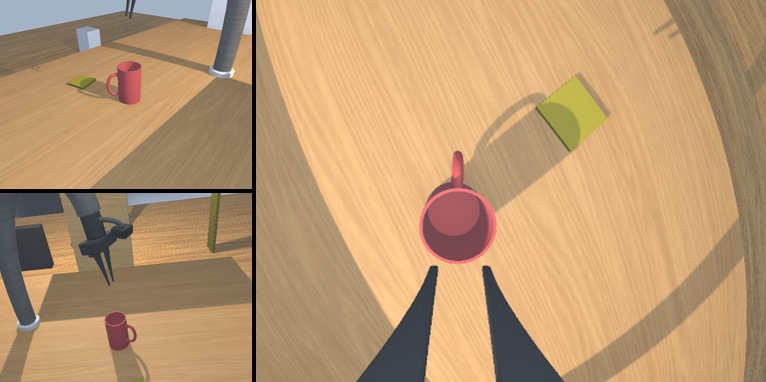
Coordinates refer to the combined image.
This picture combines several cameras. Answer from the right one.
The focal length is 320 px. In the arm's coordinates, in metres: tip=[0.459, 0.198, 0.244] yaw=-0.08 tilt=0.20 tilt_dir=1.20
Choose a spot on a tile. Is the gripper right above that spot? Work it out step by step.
Tile: pixel (571, 113)
Spot straight below the gripper: (449, 206)
Error right in the picture ≈ 0.161 m
Error up in the picture ≈ 0.124 m
Picture right, in the arm's axes = (cos(yaw), sin(yaw)) = (cos(-0.08), sin(-0.08)) = (0.997, -0.080)
Picture up, in the arm's axes = (-sin(yaw), cos(yaw)) = (0.080, 0.997)
Move = error right * picture right + error up * picture up = 0.161 * (0.997, -0.080) + 0.124 * (0.080, 0.997) = (0.170, 0.111) m
Goal = tip + move = (0.459, 0.198) + (0.170, 0.111) = (0.629, 0.309) m
Distance to move = sqrt(0.170^2 + 0.111^2) = 0.203 m
Lined up (within 0.02 m)? 0.203 >= 0.02, so no
